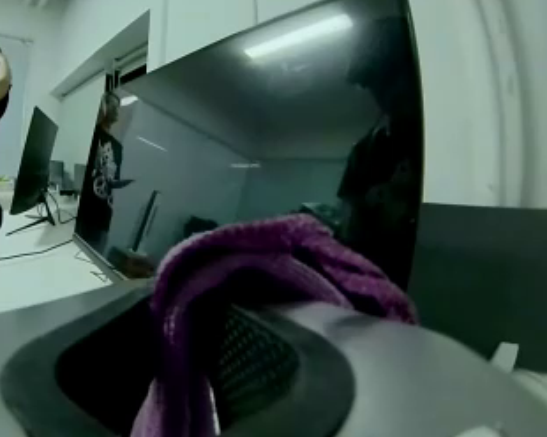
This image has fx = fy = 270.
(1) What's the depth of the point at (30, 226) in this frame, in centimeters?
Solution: Looks like 83.0 cm.
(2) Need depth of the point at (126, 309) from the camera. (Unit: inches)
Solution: Its depth is about 3.2 in.
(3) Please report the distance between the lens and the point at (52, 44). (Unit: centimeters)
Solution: Close to 187.7 cm.
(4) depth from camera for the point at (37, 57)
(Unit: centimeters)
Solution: Estimated at 180.1 cm.
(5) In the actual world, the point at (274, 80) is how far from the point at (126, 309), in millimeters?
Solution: Approximately 233 mm.
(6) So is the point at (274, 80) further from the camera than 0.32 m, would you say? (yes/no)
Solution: No
